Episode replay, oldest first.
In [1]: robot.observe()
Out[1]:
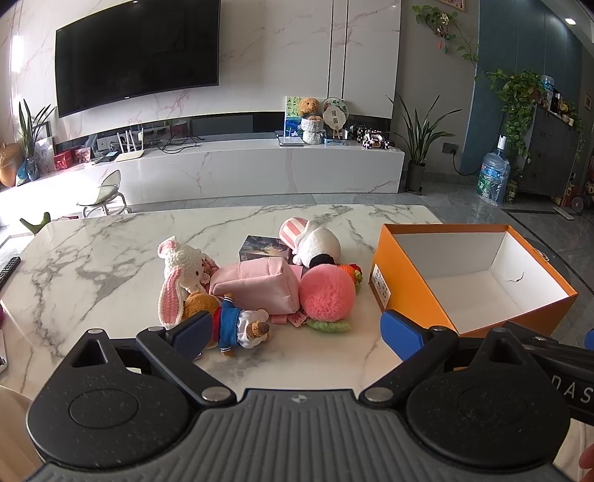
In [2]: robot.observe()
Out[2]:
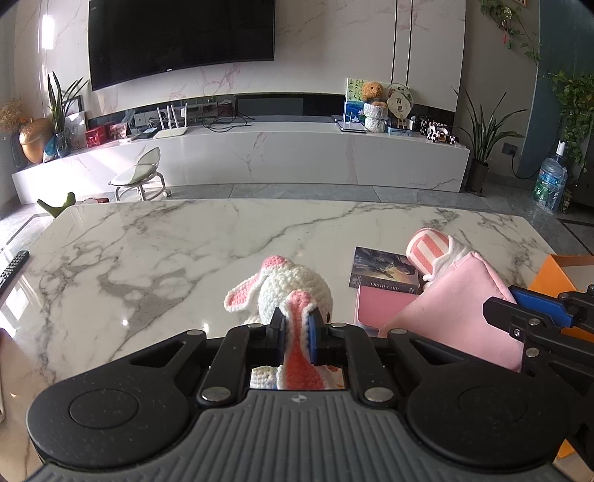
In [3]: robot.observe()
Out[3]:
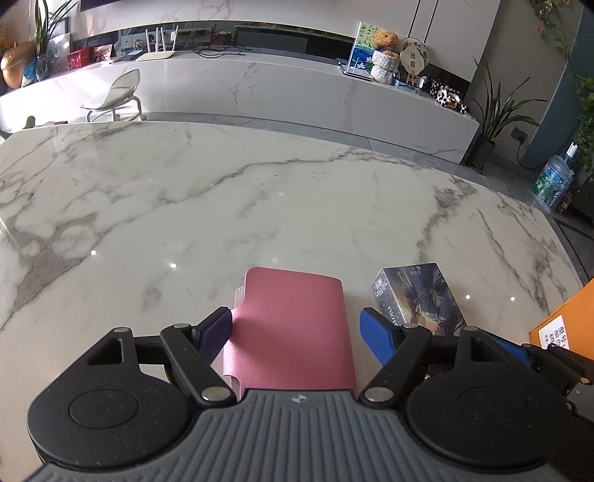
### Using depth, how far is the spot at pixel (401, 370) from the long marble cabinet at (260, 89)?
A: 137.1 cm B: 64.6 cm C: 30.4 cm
A

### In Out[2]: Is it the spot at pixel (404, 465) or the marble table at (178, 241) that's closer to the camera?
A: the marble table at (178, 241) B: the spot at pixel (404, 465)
B

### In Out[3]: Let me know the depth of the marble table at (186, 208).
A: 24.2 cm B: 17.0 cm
A

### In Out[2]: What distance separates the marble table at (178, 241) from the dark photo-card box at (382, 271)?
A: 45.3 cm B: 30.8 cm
B

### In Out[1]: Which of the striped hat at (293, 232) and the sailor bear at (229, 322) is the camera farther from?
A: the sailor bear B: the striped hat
B

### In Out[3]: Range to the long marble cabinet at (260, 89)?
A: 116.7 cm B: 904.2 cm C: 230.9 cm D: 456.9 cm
A

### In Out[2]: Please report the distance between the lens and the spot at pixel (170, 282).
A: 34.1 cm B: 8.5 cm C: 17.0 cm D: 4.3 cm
A

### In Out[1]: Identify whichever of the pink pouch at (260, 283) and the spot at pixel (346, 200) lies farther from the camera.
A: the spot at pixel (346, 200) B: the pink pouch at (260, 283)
A

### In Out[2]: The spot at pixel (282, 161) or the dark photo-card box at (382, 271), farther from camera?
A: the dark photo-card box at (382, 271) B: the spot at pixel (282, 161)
B

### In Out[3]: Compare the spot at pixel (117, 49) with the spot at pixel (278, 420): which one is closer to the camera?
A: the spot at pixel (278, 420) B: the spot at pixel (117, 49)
A

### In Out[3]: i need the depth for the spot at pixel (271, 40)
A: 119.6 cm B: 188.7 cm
A

